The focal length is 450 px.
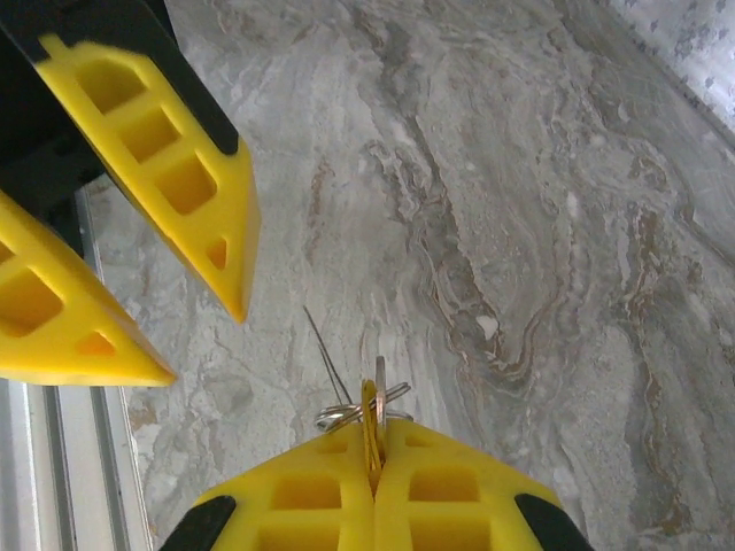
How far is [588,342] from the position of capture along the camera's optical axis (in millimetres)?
396

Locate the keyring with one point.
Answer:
(348, 410)

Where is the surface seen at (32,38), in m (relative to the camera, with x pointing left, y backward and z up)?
(0.065, -0.086, 0.046)

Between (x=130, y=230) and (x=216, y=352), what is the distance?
13.8 cm

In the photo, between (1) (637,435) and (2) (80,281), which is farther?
(1) (637,435)

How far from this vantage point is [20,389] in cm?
31.8

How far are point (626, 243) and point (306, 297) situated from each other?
0.329 meters

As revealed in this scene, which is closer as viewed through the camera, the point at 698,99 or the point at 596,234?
the point at 596,234

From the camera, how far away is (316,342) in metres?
0.364

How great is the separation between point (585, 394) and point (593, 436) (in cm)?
3.4

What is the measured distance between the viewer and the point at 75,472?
0.299 metres

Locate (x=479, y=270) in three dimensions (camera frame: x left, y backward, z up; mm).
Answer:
(-102, -416, 5)

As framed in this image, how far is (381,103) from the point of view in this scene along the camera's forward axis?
1.637 feet

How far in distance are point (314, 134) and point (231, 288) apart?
0.399m

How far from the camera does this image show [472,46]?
0.569 metres

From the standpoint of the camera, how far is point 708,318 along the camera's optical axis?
0.425m

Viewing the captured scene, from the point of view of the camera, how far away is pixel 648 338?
1.334ft

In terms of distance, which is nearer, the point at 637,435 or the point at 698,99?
the point at 637,435
